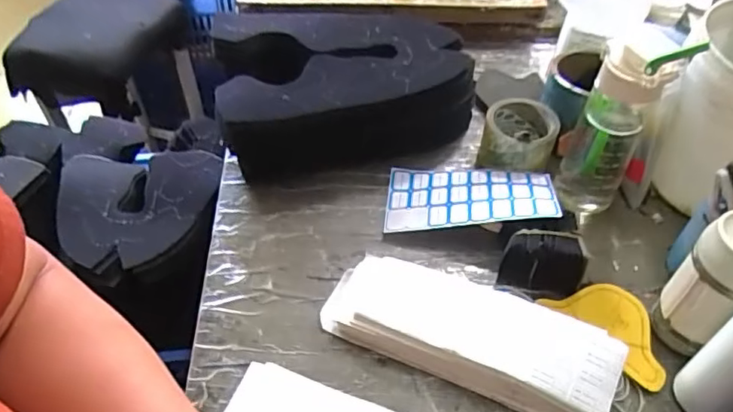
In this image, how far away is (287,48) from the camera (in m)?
0.765

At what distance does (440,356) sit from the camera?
0.536 metres

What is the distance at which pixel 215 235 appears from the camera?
2.185 feet

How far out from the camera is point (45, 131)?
35.77 inches

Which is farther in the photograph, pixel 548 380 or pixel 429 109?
pixel 429 109

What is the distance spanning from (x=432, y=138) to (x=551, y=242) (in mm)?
230

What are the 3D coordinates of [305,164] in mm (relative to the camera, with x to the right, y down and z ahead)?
(-75, -50, 741)

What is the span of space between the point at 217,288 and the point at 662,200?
55.3 centimetres

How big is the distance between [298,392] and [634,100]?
1.470 feet

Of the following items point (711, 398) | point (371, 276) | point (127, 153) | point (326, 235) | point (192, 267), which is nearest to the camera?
point (711, 398)

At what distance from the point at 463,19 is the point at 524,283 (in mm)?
499

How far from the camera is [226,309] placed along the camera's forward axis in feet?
1.969

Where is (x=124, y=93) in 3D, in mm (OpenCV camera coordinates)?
(-500, -227, 1252)

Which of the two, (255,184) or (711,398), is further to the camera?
(255,184)

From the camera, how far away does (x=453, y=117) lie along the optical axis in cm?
76.4

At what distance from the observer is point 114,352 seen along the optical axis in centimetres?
33.5

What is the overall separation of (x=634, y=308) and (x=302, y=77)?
18.44 inches

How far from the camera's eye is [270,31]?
30.74 inches

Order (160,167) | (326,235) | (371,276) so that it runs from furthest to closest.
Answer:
(160,167), (326,235), (371,276)

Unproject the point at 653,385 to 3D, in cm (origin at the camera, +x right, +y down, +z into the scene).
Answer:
(28.4, 17.7, 53.8)

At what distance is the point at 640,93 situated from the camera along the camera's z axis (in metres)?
0.580

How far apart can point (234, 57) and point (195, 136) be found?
0.634ft

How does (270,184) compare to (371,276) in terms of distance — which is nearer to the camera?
(371,276)
